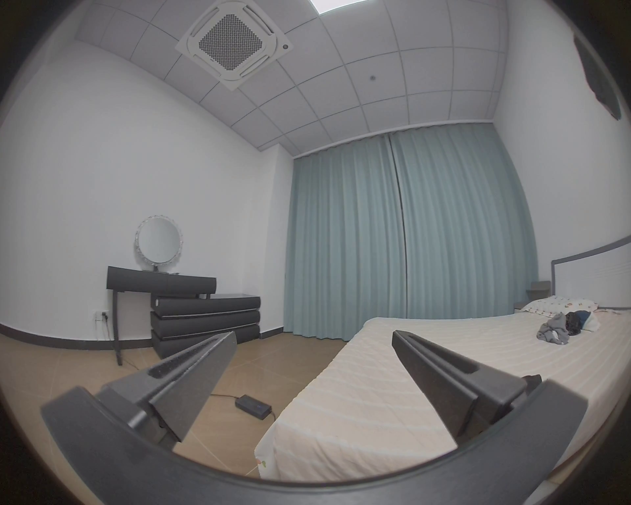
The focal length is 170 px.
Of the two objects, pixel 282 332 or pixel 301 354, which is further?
pixel 282 332

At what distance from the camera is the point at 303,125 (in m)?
2.10

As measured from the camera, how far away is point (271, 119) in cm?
196.2

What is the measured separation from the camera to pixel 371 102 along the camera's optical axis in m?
1.63

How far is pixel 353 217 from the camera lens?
84.21 inches

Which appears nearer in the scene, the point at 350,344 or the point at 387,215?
the point at 350,344

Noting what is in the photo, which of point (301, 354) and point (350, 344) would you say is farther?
point (301, 354)

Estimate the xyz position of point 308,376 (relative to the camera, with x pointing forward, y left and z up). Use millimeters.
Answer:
(1169, 51, -976)

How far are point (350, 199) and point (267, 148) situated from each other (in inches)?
66.87

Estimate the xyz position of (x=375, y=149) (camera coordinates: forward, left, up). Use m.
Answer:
(2.133, -0.868, 1.484)

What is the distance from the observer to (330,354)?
1.62 meters

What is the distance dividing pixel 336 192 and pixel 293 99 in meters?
1.36

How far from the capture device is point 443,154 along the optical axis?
1669 millimetres

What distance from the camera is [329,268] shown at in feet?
7.17

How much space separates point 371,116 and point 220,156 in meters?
2.11

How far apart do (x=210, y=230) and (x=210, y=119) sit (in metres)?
1.58

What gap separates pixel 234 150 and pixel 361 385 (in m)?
2.91

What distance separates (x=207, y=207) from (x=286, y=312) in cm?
175.8

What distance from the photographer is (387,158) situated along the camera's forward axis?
2.02m

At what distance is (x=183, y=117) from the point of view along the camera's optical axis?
139.5 centimetres

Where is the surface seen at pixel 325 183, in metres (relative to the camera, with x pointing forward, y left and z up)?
(2.440, -0.159, 1.038)
